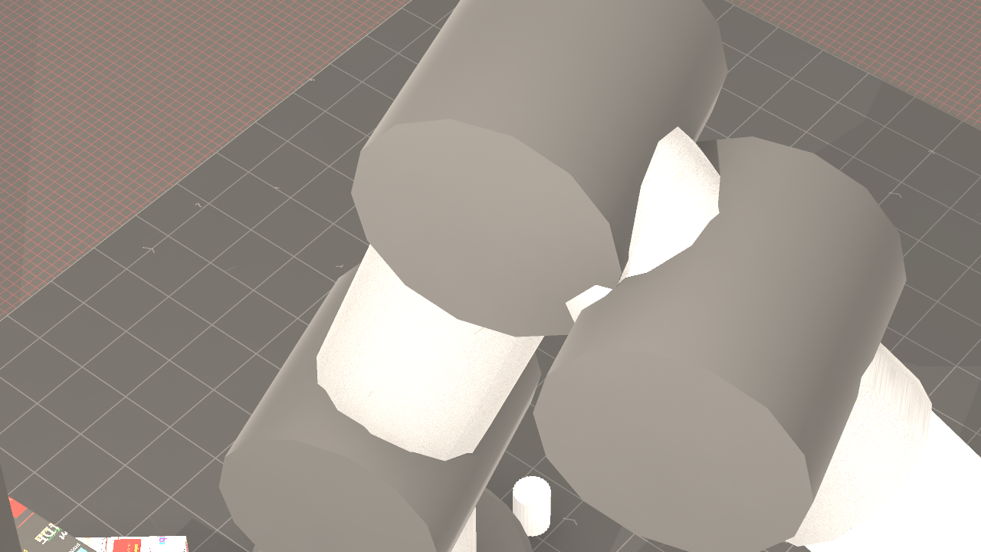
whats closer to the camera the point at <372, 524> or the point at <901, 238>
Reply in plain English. The point at <372, 524>, it seems.
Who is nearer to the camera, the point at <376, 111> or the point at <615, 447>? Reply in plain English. Pretty sure it's the point at <615, 447>.
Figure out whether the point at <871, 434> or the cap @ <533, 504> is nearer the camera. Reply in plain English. That would be the point at <871, 434>.
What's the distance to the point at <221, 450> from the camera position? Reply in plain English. The depth is 122.0 centimeters.
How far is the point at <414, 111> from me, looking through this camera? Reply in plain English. Estimated at 83.0 centimeters.
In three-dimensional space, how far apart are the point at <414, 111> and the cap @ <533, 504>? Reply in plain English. Around 37.7 centimeters.
